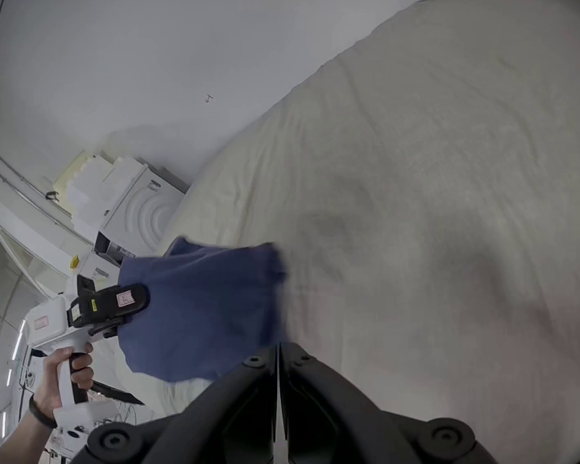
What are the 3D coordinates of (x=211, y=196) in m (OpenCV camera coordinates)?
(-0.242, -0.113, 0.685)

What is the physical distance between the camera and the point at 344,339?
0.532ft

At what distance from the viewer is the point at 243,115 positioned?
112.3 centimetres

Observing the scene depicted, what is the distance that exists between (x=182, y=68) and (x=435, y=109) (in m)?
1.229

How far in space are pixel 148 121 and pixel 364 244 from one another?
1515 mm

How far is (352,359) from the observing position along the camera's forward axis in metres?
0.149

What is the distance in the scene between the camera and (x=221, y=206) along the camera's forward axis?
1.812 ft

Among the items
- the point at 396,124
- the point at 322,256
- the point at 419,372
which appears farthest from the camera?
the point at 396,124

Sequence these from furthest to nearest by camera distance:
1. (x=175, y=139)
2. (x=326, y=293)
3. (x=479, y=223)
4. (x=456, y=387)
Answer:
(x=175, y=139) → (x=326, y=293) → (x=479, y=223) → (x=456, y=387)

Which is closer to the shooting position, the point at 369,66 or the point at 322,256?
the point at 322,256

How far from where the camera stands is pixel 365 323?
15.9 centimetres

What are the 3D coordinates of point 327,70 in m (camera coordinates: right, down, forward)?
(0.133, -0.557, 0.666)

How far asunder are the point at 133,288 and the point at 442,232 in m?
0.321

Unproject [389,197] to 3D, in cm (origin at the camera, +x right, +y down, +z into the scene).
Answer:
(9.5, -3.3, 20.5)

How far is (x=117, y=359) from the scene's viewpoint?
0.650 m

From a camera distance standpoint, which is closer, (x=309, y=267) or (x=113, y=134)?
(x=309, y=267)

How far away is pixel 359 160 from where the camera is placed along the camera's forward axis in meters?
0.266

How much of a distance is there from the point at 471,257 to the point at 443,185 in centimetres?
7.1

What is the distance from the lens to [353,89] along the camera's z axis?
400 mm

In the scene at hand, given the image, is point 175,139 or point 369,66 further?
point 175,139

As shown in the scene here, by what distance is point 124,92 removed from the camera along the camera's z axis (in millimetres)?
987

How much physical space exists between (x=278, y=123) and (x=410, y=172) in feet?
1.721

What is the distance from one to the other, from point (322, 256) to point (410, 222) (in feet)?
0.300
